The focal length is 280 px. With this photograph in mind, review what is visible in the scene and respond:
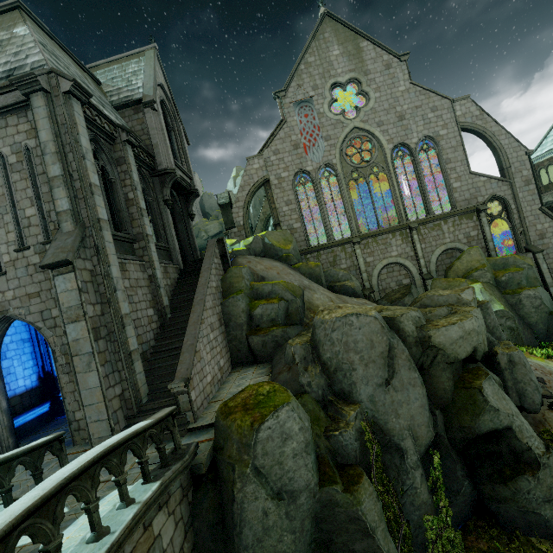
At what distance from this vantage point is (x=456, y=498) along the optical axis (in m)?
9.14

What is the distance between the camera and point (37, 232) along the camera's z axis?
32.2 feet

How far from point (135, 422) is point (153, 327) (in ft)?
13.2

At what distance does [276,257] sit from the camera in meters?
21.1

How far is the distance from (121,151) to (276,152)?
1491 cm

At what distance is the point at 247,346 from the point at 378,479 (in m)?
7.82

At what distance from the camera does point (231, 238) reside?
24891mm

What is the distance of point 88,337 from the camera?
8547 mm

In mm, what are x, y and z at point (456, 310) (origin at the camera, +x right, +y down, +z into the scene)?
(7564, 1433, 11609)

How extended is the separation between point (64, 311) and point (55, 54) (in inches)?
473

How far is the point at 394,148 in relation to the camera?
2405cm

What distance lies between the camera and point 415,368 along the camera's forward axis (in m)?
9.39

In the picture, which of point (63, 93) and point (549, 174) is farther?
point (549, 174)

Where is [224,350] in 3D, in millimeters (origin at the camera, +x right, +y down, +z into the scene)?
(-2512, 3551, 13289)

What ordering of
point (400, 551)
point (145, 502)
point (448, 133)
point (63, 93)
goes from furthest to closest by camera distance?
point (448, 133)
point (63, 93)
point (400, 551)
point (145, 502)

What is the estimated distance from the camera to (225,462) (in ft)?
21.8

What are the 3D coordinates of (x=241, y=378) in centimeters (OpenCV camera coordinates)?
(-152, 442, 1203)

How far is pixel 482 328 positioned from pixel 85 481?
45.7 feet

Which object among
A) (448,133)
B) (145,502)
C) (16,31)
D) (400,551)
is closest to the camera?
(145,502)

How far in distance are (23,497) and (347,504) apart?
6.65 meters

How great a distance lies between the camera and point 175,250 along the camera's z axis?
53.8ft

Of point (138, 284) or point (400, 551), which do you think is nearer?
point (400, 551)

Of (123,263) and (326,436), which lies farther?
(123,263)
